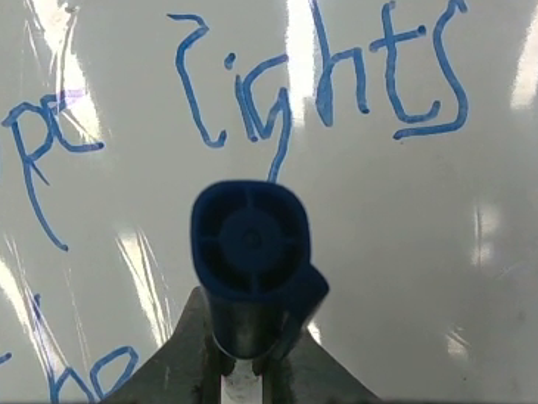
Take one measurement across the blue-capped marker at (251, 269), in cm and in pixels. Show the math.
Real size ≈ 1.2 cm
Edge pixels: (200, 284), (309, 253)
Size in pixels = √((309 - 200)² + (284 - 253)²) = 113 px
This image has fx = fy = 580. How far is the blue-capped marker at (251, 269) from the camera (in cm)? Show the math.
Depth = focal length × real size / size in pixels = 580 × 1.2 / 113 = 6.2 cm
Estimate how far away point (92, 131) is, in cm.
20.1
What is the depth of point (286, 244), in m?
0.064
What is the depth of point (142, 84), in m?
0.196
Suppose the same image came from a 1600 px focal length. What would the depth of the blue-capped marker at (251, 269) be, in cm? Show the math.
Depth = focal length × real size / size in pixels = 1600 × 1.2 / 113 = 17.0 cm
